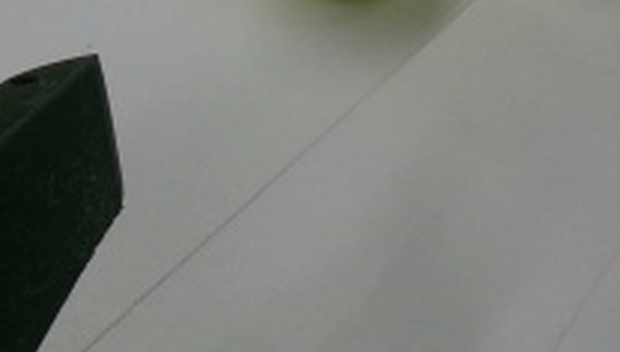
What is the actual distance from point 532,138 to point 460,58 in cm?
4.0

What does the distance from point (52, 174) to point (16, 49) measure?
0.16 meters

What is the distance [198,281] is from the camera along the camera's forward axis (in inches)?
7.03

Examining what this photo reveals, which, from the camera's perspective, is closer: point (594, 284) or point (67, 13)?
point (594, 284)

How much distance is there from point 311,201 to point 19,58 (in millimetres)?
113

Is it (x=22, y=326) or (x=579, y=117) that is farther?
(x=579, y=117)

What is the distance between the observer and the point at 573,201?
191mm

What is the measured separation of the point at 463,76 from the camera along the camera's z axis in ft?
0.72

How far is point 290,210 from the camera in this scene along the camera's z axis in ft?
0.62

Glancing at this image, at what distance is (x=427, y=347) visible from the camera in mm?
167

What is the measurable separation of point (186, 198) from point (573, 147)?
122 millimetres

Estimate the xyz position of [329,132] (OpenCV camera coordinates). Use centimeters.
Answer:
(0.7, -1.4, 20.6)

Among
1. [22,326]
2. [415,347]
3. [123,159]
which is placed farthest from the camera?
[123,159]

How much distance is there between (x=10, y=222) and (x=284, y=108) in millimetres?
141

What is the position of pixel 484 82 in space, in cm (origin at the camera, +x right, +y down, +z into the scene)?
(6.0, -3.2, 21.7)

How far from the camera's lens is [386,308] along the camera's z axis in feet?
0.57

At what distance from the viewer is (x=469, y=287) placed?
0.18m

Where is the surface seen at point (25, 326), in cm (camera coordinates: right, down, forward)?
(-3.2, 1.7, 7.8)

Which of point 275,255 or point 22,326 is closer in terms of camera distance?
point 22,326

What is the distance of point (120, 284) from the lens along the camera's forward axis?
7.03 inches

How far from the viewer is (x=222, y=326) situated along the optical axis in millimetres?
172

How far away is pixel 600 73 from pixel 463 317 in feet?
0.35

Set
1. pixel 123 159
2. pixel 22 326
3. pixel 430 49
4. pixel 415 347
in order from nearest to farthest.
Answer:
1. pixel 22 326
2. pixel 415 347
3. pixel 123 159
4. pixel 430 49
